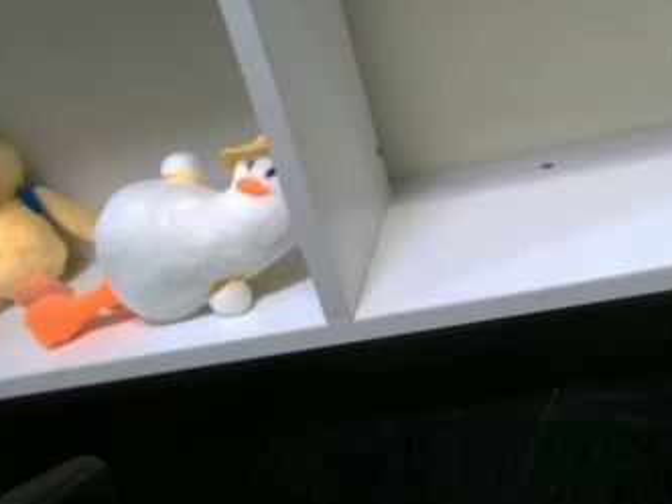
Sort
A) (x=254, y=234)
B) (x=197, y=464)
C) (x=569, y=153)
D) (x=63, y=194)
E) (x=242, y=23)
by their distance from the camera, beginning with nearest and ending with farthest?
(x=242, y=23)
(x=254, y=234)
(x=197, y=464)
(x=569, y=153)
(x=63, y=194)

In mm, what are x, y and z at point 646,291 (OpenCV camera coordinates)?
(141, 18, 286)

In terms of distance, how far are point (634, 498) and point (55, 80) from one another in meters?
0.428

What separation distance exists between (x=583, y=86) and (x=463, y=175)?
0.103 meters

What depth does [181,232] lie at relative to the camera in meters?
0.349

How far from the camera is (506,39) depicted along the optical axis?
17.29 inches

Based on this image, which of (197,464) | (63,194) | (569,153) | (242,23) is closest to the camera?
(242,23)

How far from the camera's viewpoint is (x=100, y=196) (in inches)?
19.62

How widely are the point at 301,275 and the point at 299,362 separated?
10.7 cm

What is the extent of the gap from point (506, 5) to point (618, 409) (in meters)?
0.267

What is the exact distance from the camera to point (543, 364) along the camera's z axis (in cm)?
38.0

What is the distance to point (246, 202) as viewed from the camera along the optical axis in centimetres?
34.6

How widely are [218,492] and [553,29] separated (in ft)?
1.166

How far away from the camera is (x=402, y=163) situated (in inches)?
19.25

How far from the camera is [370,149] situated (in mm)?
442

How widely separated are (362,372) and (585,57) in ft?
0.853

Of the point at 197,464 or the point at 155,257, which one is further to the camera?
the point at 197,464

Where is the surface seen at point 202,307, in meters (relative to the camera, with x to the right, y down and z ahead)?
(-0.070, 0.030, 0.371)

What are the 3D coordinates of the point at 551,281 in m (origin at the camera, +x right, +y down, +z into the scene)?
(0.101, 0.014, 0.302)

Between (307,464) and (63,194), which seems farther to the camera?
(63,194)

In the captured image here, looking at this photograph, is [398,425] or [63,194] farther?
[63,194]

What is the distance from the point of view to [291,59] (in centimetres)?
31.2

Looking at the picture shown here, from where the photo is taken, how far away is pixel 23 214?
467 millimetres
